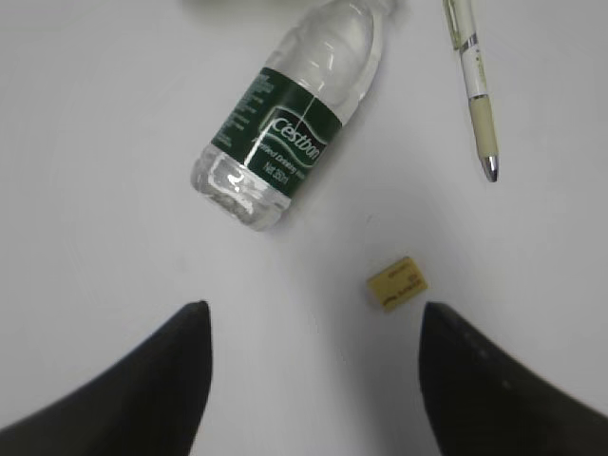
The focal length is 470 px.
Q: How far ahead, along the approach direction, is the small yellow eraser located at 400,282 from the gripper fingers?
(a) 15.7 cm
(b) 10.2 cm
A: (a) 15.7 cm
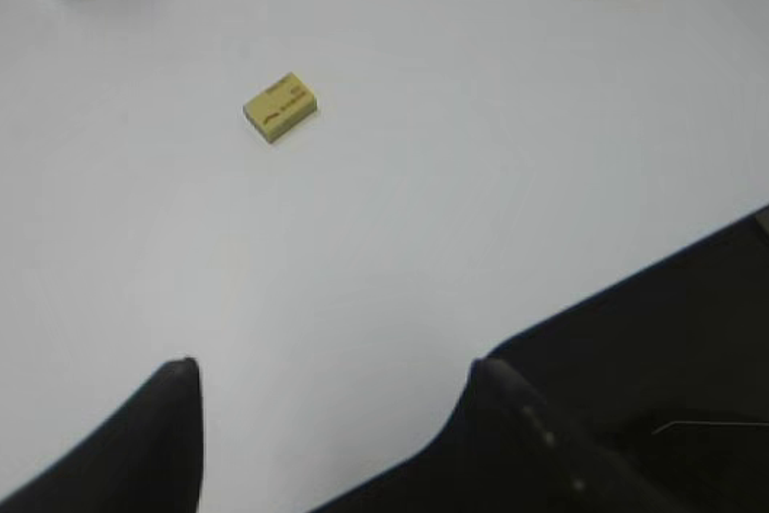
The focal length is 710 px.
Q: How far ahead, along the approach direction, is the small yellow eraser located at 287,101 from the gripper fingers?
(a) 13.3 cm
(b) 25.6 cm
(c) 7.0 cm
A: (b) 25.6 cm
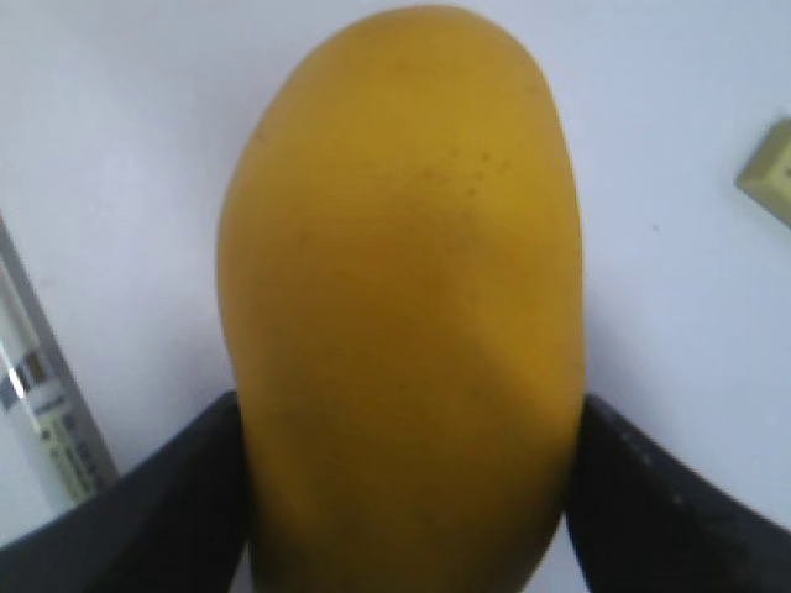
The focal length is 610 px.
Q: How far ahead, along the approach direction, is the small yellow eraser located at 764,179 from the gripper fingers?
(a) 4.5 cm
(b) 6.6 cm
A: (a) 4.5 cm
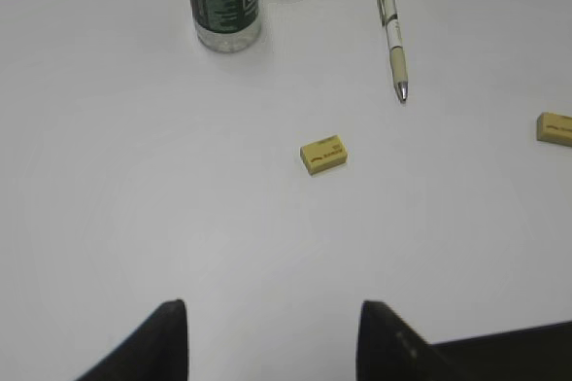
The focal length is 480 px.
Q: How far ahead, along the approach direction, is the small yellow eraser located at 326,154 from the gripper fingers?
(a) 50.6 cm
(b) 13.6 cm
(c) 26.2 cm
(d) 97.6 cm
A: (c) 26.2 cm
